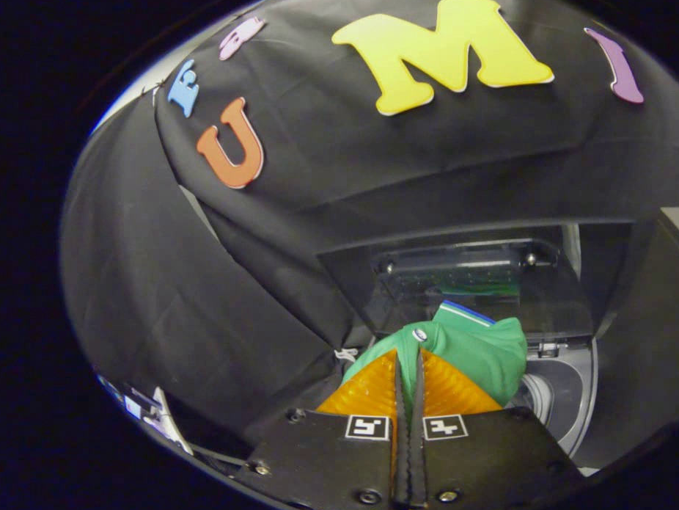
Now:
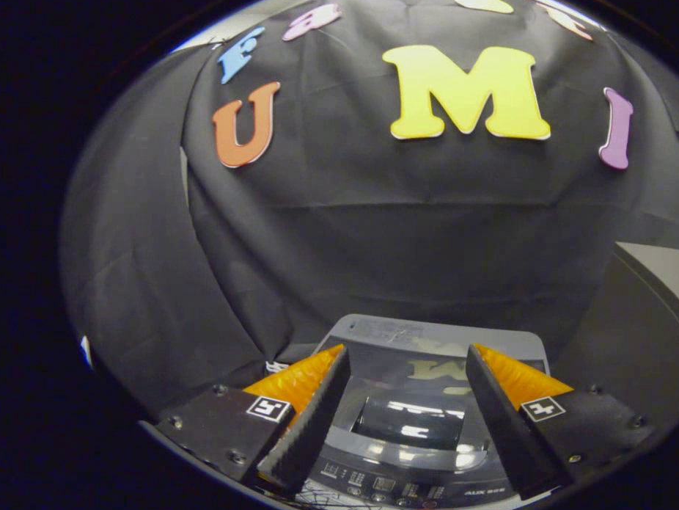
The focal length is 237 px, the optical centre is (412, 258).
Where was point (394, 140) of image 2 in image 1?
[385, 117]
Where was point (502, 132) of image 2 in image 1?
[499, 82]
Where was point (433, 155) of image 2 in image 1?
[433, 123]
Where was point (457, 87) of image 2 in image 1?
[429, 47]
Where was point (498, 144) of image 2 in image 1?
[499, 95]
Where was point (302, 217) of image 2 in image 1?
[325, 214]
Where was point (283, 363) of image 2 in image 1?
[351, 348]
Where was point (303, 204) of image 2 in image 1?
[321, 202]
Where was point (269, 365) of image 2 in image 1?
[338, 353]
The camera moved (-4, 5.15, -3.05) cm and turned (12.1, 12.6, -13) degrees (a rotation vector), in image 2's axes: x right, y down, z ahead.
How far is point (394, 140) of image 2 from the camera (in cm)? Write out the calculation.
In image 1: (385, 117)
Lens distortion: too large to triangulate
Depth ≈ 48.0 cm
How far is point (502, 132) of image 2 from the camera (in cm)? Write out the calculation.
In image 1: (499, 82)
Lens distortion: too large to triangulate
Depth ≈ 43.1 cm
